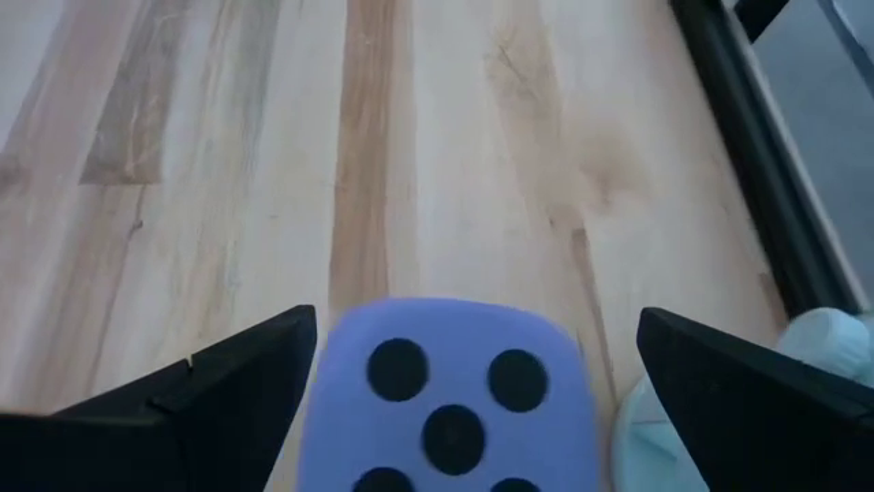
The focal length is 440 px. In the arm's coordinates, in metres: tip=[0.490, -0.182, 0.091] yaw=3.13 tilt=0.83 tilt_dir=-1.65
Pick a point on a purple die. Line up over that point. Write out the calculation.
Purple die: pixel (451, 398)
Spot straight below the gripper: (471, 342)
Gap right in the image ≈ -0.006 m
Gap up in the image ≈ -0.015 m
Image right, in the arm's axes = (cos(yaw), sin(yaw)) = (cos(3.13), sin(3.13)) = (-1.000, 0.012)
Image up, in the arm's axes = (-sin(yaw), cos(yaw)) = (-0.012, -1.000)
Move = gap right × image right + gap up × image up = -0.006 × (-1.000, 0.012) + (-0.015) × (-0.012, -1.000) = (0.006, 0.015) m
Target = tip + move = (0.490, -0.182) + (0.006, 0.015) = (0.496, -0.167) m
Distance to move = √(0.006² + 0.015²) = 0.016 m
Lined up before moving (within 0.02 m)? 0.016 < 0.02, so yes
